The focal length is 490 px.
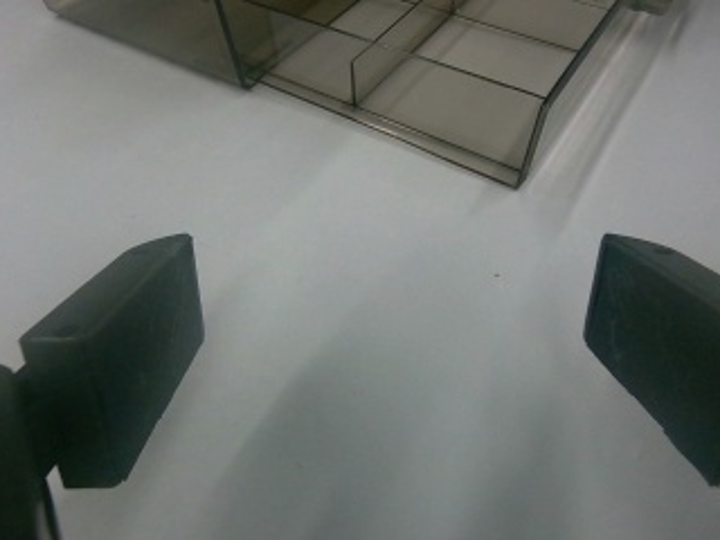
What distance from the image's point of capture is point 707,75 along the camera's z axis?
0.18m

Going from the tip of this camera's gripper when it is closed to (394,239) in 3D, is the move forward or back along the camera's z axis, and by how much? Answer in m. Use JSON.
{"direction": "forward", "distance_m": 0.032}

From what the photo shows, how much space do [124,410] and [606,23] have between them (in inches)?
6.72

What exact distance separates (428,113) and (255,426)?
110mm

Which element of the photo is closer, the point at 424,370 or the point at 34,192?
the point at 424,370

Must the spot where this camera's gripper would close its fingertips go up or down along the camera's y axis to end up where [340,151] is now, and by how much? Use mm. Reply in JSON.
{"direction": "up", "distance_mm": 42}

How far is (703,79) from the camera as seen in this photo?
17.7 cm

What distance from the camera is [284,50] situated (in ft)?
0.58

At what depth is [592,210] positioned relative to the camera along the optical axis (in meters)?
0.14

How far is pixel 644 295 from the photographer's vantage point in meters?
0.07

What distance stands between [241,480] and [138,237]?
0.273 feet

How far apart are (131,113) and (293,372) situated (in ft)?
0.43

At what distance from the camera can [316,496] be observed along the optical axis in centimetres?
10.4

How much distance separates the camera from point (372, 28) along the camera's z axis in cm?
21.2

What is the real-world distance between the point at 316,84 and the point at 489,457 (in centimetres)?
14.0

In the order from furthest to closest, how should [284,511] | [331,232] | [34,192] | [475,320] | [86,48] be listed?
[86,48], [34,192], [331,232], [475,320], [284,511]

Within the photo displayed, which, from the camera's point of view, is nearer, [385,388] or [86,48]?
[385,388]

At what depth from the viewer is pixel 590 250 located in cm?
13.6

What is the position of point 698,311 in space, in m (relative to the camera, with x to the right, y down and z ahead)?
(0.044, 0.005, 0.063)

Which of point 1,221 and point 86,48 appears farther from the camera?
point 86,48

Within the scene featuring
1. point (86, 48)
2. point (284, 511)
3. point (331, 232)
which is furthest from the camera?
point (86, 48)

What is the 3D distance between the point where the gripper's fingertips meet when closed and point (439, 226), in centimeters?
3.9

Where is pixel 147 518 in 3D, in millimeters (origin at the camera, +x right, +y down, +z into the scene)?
(-45, 53, 104)

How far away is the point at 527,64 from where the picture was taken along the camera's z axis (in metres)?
0.19

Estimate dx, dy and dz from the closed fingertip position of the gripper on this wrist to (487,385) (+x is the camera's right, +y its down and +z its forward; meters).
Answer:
(0.020, 0.025, 0.004)

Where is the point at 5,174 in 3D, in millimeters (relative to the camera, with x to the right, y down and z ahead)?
(-127, -34, 174)

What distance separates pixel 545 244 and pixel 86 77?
0.648 feet
